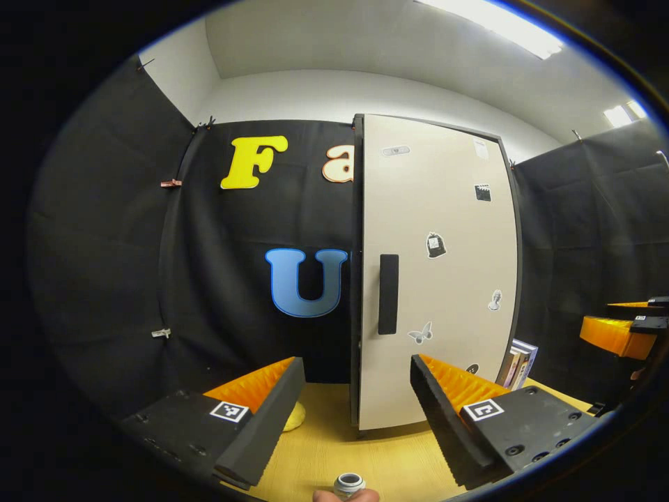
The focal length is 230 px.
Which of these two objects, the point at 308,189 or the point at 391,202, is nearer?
the point at 391,202

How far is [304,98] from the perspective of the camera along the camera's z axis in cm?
100.3

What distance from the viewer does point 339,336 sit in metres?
0.862

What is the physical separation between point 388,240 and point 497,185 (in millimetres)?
306

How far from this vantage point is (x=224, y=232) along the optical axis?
0.863m

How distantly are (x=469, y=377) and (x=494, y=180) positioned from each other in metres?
0.486

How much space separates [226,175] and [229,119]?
45.1 centimetres

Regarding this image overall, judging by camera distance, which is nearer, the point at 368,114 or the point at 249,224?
the point at 368,114

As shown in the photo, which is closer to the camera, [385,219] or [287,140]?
[385,219]

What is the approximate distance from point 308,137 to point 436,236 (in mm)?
882

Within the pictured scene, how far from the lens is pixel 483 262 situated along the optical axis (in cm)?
37.8

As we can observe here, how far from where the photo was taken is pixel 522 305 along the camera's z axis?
2.854 ft

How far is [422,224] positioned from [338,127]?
2.947ft

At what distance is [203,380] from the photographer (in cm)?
76.8

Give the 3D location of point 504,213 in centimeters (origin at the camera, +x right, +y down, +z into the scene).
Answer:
(37.1, -9.6, 38.1)

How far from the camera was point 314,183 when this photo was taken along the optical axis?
3.073 ft

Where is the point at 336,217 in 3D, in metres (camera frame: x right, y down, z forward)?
(0.006, -0.157, 0.920)

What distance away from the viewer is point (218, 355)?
2.668ft

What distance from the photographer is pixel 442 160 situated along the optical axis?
402mm

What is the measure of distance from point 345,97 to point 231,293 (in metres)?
1.329

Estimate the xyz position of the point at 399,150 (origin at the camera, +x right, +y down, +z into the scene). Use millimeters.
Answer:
(134, -242, 415)
